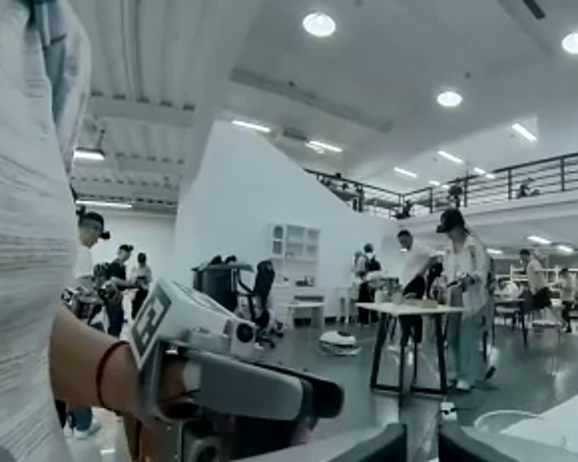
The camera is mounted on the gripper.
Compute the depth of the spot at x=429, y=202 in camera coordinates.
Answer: about 622.5 centimetres
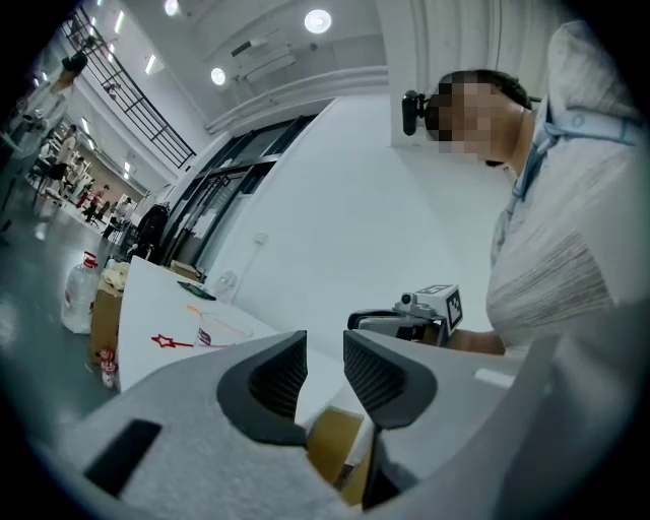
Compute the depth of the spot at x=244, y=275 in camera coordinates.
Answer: about 101.6 centimetres
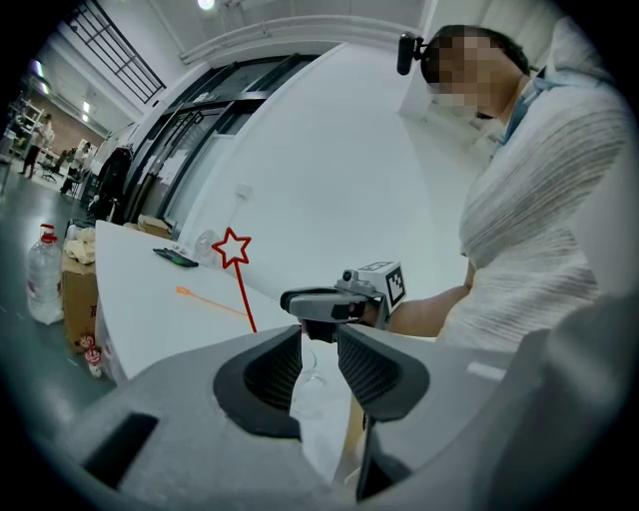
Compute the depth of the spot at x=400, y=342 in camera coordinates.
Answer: about 7.2 centimetres
